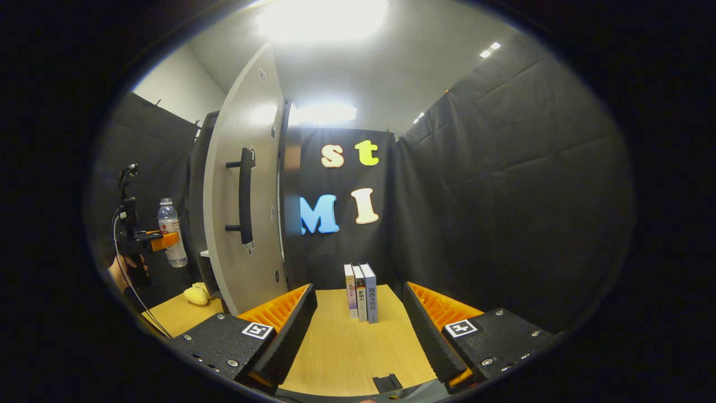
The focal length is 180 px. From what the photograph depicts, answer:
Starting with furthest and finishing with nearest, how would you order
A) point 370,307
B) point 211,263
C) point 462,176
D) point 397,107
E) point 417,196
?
point 397,107
point 417,196
point 462,176
point 370,307
point 211,263

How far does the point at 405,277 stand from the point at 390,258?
197 mm

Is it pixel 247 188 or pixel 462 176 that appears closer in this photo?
pixel 247 188

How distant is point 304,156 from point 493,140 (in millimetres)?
1223

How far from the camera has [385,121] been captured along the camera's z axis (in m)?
2.903

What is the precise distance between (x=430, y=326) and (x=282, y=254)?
514 millimetres

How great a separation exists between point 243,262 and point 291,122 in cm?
55.2

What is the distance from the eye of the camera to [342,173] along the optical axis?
4.382 ft

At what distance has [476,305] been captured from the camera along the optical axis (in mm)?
573

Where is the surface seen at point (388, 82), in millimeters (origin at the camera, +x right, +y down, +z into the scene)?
(404, -1943, 1923)

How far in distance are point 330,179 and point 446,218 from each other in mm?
860

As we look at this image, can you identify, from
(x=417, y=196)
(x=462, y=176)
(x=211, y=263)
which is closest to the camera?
(x=211, y=263)

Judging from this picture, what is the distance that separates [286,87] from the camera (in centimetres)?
196.3

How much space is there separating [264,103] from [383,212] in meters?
1.105

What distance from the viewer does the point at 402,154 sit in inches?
53.45

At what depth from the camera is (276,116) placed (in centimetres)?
42.6

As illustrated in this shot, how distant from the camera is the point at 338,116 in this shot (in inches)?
107.89

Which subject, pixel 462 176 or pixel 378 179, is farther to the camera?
pixel 378 179

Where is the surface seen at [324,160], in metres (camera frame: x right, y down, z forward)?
(-0.271, -0.387, 1.313)

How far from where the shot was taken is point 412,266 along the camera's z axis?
40.89 inches

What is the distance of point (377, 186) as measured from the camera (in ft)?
4.413

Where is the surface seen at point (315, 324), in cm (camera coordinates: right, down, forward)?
(-17.6, 54.3, 55.7)
